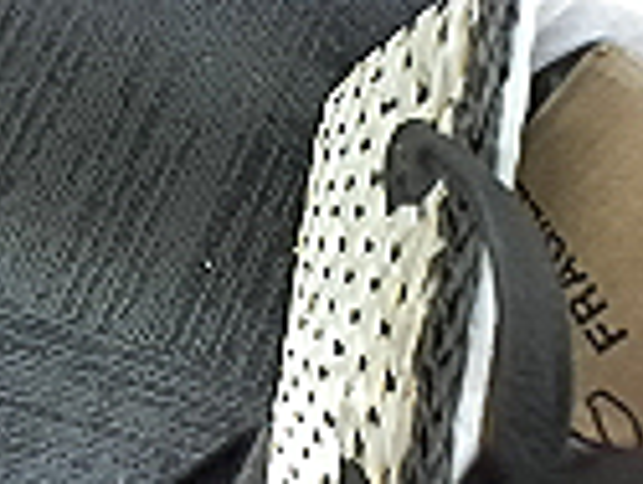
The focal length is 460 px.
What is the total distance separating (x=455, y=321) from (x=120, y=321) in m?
0.20

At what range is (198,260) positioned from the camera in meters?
0.28

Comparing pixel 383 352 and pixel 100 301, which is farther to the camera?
pixel 100 301

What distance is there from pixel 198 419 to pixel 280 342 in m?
0.07

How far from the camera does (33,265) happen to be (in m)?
0.25

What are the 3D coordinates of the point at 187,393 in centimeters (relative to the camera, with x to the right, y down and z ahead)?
(-8.0, 9.1, 27.5)

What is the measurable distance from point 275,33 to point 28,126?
0.499 ft

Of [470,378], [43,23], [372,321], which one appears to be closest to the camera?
[470,378]

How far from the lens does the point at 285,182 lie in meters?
0.29

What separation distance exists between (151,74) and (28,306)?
147 mm

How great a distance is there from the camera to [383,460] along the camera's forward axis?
159 millimetres

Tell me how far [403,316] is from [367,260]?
0.04 m

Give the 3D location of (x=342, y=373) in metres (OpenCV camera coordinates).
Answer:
(0.009, 0.059, 0.205)

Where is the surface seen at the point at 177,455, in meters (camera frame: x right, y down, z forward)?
(-0.086, 0.128, 0.272)

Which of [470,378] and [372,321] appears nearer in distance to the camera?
[470,378]

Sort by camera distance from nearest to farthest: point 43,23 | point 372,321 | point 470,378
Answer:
point 470,378
point 372,321
point 43,23

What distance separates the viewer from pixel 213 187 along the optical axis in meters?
0.28

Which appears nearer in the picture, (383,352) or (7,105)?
(383,352)

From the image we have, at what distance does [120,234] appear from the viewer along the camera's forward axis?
26.5 centimetres

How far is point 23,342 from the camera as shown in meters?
0.25

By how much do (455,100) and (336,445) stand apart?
0.483 feet

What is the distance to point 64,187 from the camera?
25.7 centimetres

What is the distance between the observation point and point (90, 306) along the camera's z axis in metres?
0.26
